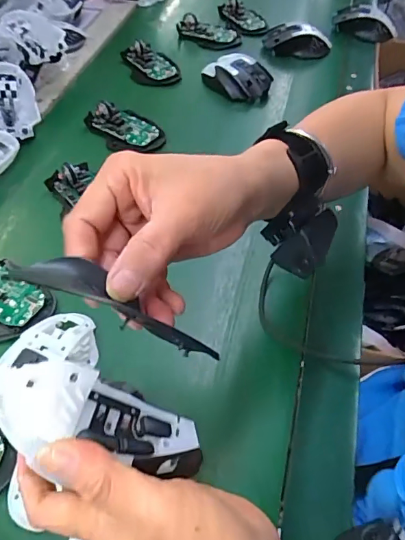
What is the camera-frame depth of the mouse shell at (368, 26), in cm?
78.5
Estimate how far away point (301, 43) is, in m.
0.719
